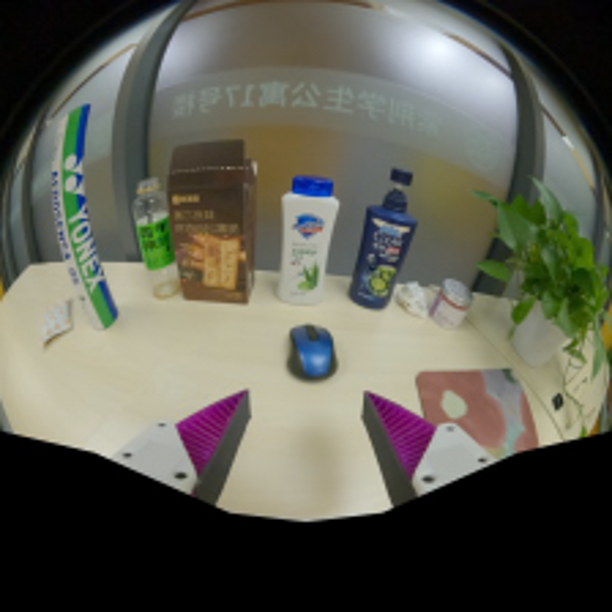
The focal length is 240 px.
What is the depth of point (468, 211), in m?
0.462
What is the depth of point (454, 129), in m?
0.335
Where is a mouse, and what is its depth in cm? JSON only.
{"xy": [312, 353], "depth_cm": 27.8}
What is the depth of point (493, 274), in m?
0.307
